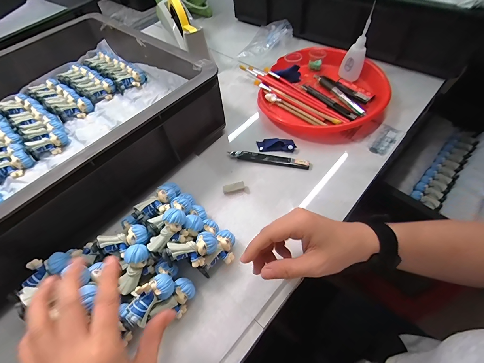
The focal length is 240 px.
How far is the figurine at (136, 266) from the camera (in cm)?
29.4
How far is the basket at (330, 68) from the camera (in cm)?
48.7
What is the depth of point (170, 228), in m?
0.282
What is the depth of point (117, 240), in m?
0.286
